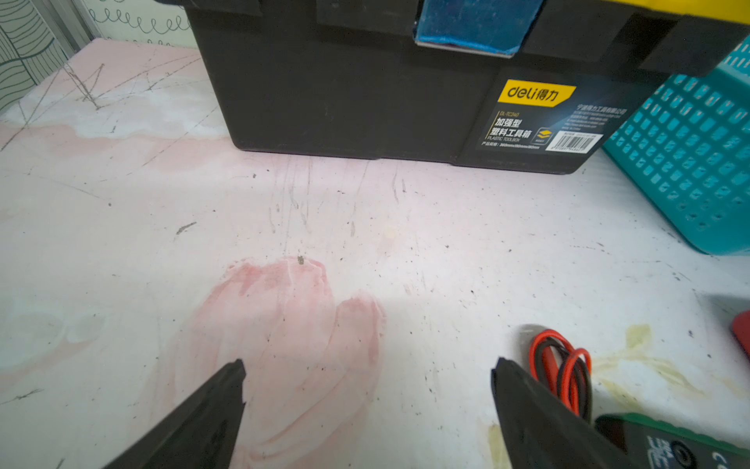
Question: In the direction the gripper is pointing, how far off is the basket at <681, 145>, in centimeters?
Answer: about 17.6 cm

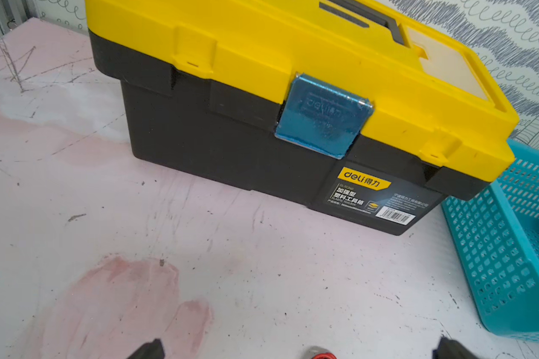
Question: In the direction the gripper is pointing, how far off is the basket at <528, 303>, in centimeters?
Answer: about 13.9 cm

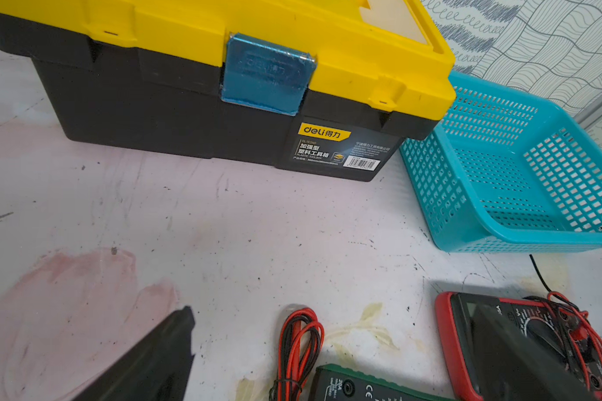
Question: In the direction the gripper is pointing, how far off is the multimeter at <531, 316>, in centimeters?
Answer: about 14.3 cm

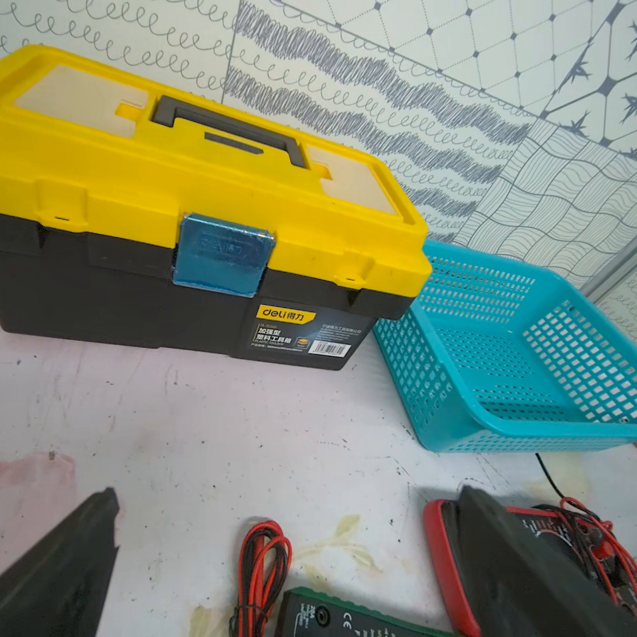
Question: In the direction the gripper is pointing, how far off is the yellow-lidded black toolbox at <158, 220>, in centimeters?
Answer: about 17.2 cm

